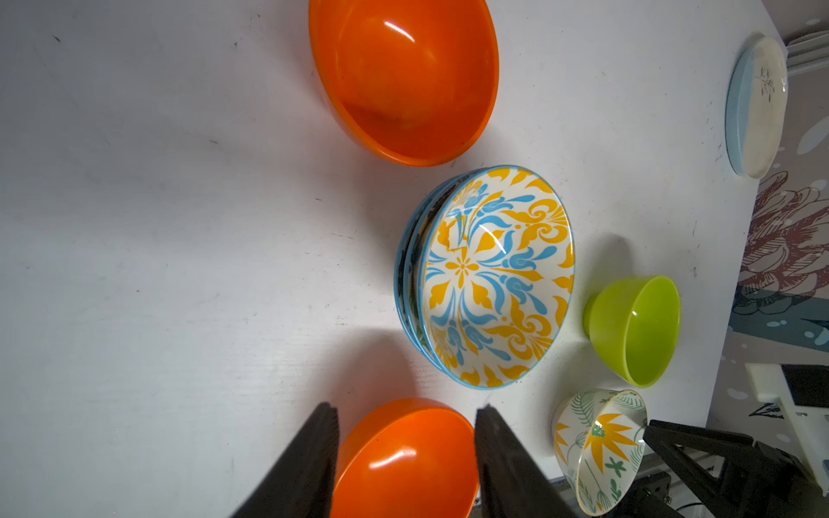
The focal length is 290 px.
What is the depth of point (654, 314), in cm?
32.5
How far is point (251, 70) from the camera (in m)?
0.168
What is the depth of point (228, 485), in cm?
18.5
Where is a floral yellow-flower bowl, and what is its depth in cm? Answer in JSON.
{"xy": [496, 263], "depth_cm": 21.8}
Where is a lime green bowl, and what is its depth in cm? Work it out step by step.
Pixel: (614, 326)
Edge pixels: (632, 277), (632, 384)
Size in the image = 384 − 277 = 107 px
Actual size ≈ 11.1 cm
Depth = focal length × actual size / size in the image = 290 × 11.1 / 107 = 30.1 cm
